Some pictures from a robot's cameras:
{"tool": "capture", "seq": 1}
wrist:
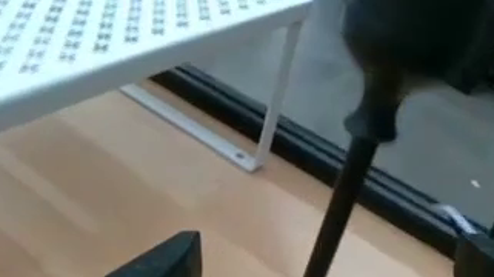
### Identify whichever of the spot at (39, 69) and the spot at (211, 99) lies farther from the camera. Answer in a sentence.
Looking at the spot at (39, 69) and the spot at (211, 99), the one further back is the spot at (211, 99).

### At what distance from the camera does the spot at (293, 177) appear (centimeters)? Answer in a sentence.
Measured from the camera, the spot at (293, 177) is 38.5 cm away.

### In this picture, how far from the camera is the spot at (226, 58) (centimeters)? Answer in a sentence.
Relative to the camera, the spot at (226, 58) sits at a depth of 242.4 cm.

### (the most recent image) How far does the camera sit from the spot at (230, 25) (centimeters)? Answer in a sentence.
The spot at (230, 25) lies at roughly 26.1 cm from the camera.

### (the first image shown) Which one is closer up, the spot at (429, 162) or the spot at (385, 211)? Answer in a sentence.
Of the spot at (429, 162) and the spot at (385, 211), the one in front from the camera's view is the spot at (385, 211).

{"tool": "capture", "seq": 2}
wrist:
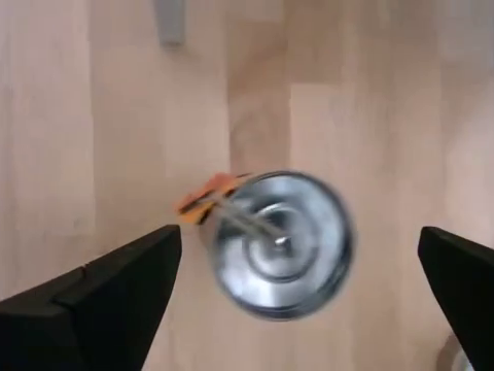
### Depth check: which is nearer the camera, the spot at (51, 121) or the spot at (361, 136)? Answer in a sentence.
Of the spot at (51, 121) and the spot at (361, 136), the one in front from the camera's view is the spot at (51, 121).

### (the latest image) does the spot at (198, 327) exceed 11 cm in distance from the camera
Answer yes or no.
yes

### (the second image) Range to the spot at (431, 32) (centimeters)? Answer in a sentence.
From the lens, the spot at (431, 32) is about 27.5 cm away.

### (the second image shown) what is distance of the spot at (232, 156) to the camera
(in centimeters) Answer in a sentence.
The range from the camera to the spot at (232, 156) is 24.8 cm.

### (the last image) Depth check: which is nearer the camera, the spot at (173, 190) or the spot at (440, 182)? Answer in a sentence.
Of the spot at (440, 182) and the spot at (173, 190), the one nearer the lens is the spot at (173, 190).

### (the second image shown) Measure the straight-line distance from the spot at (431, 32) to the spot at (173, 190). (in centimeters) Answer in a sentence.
The real-world distance between the spot at (431, 32) and the spot at (173, 190) is approximately 25.3 cm.

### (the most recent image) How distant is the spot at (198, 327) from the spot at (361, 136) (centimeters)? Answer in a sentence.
The 3D distance between the spot at (361, 136) and the spot at (198, 327) comes to 19.3 cm.

